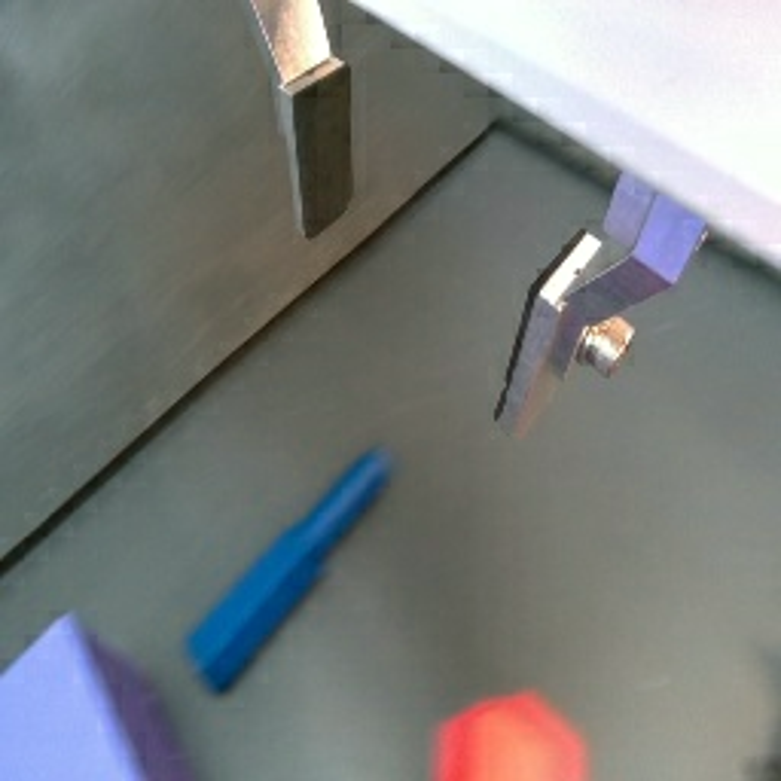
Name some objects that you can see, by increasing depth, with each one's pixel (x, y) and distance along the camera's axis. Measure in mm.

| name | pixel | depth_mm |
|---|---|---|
| purple block | [71, 709] | 142 |
| blue plastic tool | [227, 639] | 184 |

